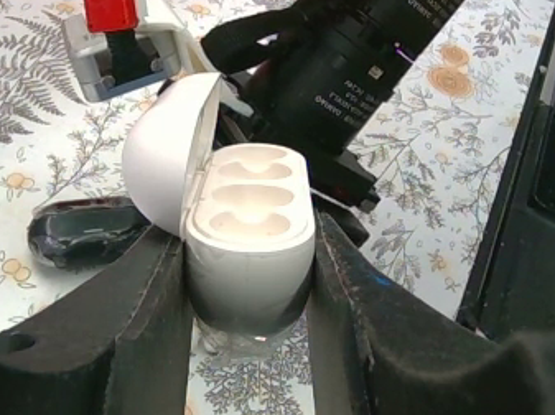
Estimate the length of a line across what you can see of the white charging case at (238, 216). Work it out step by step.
Actual span ≈ 4.9 cm
Endpoints: (167, 90), (296, 317)
Span in pixels = sqrt((296 - 167)^2 + (317 - 90)^2) = 261 px
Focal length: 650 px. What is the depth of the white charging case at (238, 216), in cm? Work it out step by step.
Distance = focal length * actual span / span in pixels = 650 * 4.9 / 261 = 12.2 cm
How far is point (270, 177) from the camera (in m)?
0.136
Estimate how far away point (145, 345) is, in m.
0.080
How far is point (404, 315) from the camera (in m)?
0.087
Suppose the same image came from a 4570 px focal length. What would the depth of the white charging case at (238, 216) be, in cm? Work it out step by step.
Distance = focal length * actual span / span in pixels = 4570 * 4.9 / 261 = 85.8 cm
